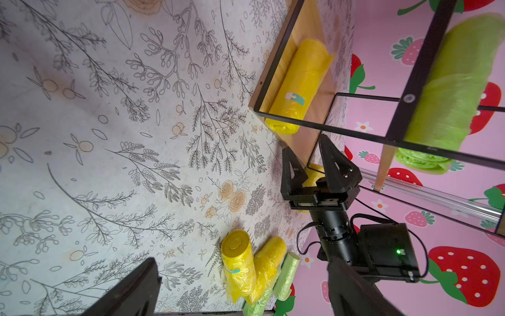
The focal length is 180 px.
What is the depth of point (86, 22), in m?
0.115
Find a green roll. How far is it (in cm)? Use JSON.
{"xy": [292, 261], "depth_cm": 58.1}
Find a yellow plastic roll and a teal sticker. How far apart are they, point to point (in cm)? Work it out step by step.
Yellow plastic roll: at (235, 245), depth ~ 28.4 cm
Teal sticker: at (297, 98), depth ~ 25.1 cm
Offset across the image ~ 22.8 cm
Depth offset = 28.4 - 25.1 = 3.3 cm
Straight-line distance = sqrt(offset across the image**2 + depth offset**2) = sqrt(22.8**2 + 3.3**2) = 23.0 cm
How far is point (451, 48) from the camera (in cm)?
18.5
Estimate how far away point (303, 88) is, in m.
0.252
